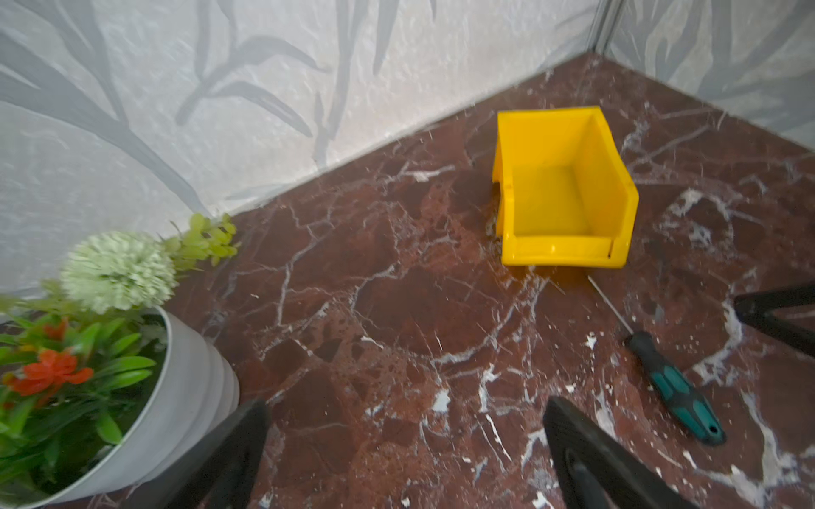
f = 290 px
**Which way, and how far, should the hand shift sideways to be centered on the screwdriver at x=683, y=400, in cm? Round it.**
22 centimeters right, roughly.

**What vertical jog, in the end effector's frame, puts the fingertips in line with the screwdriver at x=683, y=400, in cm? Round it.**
You'd move 11 centimeters down.

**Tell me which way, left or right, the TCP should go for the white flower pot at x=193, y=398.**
That's left.

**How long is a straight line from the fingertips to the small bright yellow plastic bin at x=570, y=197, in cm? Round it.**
Approximately 37 centimeters.

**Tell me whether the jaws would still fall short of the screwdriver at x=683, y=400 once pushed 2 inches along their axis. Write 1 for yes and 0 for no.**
1

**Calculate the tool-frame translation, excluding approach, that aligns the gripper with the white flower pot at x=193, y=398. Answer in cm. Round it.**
You'd move 17 centimeters left and 11 centimeters down.

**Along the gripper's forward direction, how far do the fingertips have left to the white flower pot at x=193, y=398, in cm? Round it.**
About 9 centimeters, forward only.

